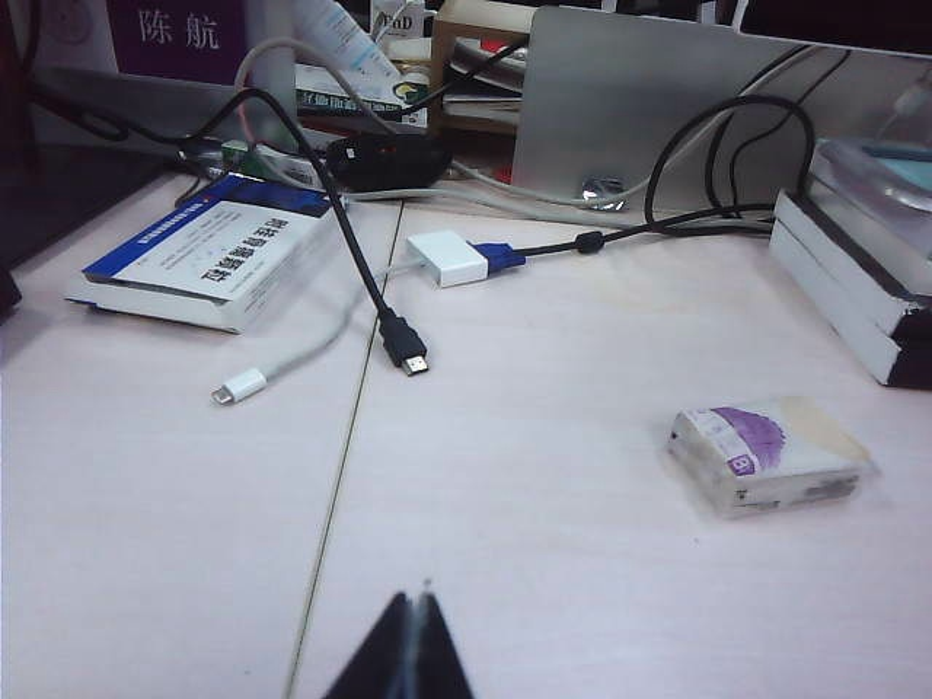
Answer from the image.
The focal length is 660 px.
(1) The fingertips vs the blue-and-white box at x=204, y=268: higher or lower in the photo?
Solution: lower
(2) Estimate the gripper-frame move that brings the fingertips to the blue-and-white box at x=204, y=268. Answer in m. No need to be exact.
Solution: 0.16 left; 0.07 down; 0.32 forward
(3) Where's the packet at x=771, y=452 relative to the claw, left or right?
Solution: right
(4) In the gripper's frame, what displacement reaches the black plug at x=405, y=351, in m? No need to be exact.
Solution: 0.04 left; 0.11 down; 0.27 forward
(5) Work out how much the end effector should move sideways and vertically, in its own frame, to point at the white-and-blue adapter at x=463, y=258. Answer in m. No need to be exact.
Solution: 0.01 left; 0.10 down
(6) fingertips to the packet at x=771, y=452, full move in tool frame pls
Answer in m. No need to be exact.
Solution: 0.14 right; 0.11 down; 0.18 forward
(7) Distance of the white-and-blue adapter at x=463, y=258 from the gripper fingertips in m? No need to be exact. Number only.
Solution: 0.40
